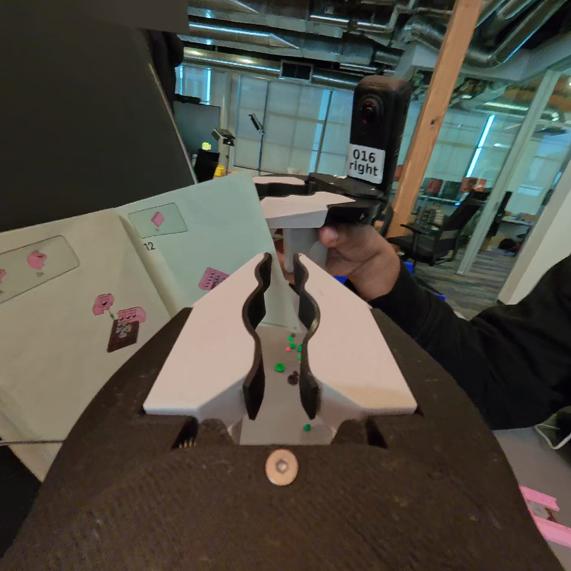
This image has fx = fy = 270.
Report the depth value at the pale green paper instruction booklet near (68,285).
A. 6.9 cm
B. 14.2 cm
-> B
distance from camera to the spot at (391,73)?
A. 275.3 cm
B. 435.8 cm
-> B
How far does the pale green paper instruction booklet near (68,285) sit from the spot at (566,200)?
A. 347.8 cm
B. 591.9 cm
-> A
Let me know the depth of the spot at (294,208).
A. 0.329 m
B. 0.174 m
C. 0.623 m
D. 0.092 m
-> B
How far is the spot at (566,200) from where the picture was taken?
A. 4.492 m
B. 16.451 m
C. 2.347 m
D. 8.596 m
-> C
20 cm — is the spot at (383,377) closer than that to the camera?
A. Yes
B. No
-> A
